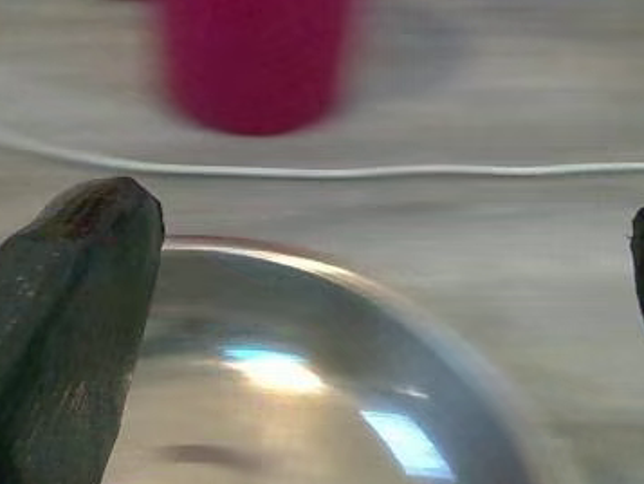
Question: Is it more than 10 centimetres from the camera to the spot at (x=507, y=181)?
Answer: Yep.

Question: If I'm looking through this camera, how far away is the spot at (x=410, y=378), in centimeters? No need to be exact.
Answer: 18 centimetres.

Question: From this vantage point, how far off is the spot at (x=130, y=93), in centimeters? No need to be exact.
Answer: 30 centimetres.

Question: The spot at (x=40, y=436) further away than the spot at (x=363, y=177)?
Answer: Nope.

Question: How far into the scene is the spot at (x=92, y=53), counting from the camera, in centimeters? No need to be exact.
Answer: 31 centimetres.

Question: distance camera the spot at (x=327, y=53)
I need it in centimeters. No need to be exact.
Answer: 27 centimetres.

